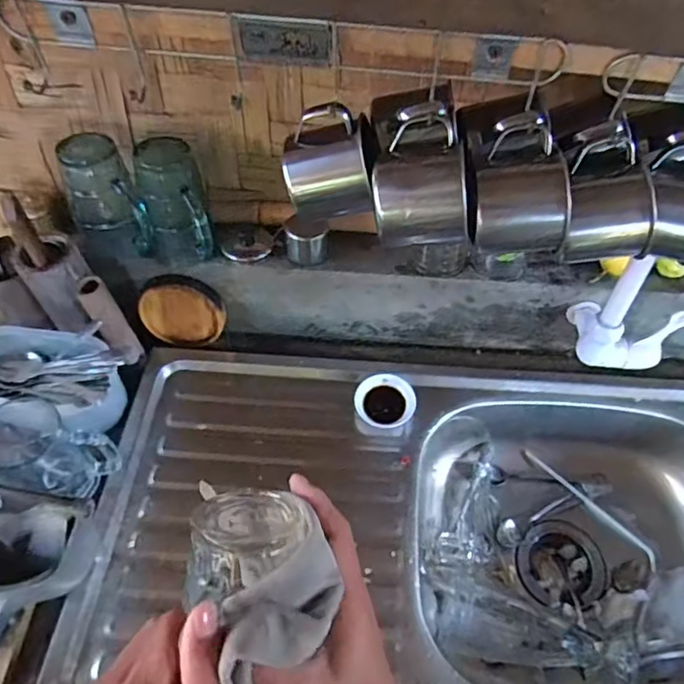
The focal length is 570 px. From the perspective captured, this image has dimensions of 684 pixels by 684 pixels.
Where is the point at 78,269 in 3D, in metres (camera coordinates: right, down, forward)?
(-0.274, -0.075, 0.611)

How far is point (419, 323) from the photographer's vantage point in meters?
0.721

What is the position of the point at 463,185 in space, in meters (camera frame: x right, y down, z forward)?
(0.078, -0.100, 0.365)

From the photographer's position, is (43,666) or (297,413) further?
(297,413)

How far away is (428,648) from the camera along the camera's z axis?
543mm

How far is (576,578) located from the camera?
0.689 metres

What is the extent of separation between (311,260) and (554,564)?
49.0cm

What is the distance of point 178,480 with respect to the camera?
643 mm

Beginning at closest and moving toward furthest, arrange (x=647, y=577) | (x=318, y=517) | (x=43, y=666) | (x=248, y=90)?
(x=318, y=517)
(x=43, y=666)
(x=248, y=90)
(x=647, y=577)

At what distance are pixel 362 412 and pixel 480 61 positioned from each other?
40.9cm

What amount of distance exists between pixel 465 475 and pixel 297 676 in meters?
0.472

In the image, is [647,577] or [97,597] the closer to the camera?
[97,597]

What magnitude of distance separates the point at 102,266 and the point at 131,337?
8.7 centimetres

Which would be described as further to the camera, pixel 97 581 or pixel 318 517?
pixel 97 581

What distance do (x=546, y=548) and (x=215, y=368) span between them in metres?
0.486

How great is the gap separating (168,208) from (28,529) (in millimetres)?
334

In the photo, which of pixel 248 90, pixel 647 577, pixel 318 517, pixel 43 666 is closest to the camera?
pixel 318 517

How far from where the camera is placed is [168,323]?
0.715 m

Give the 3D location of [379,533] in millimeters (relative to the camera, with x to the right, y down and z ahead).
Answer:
(40, 204, 609)

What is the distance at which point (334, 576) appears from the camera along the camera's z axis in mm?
327

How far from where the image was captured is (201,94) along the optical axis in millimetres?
614

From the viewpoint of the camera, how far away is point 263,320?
2.413ft

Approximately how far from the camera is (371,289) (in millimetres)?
675
